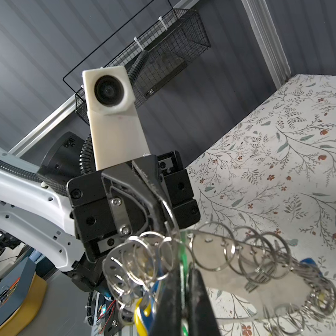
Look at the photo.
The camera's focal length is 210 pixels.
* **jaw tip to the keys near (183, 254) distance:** 1.1 cm
